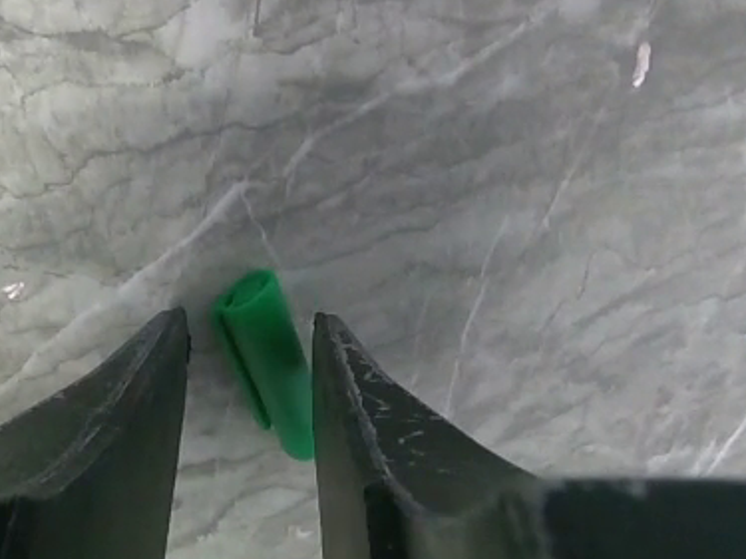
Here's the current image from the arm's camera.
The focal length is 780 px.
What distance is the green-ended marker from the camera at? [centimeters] 14.9 cm
